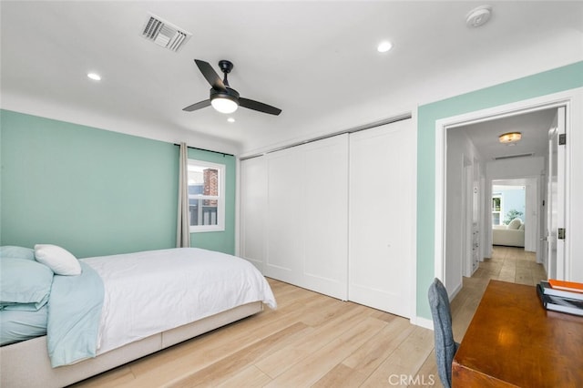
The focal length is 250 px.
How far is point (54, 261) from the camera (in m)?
2.088
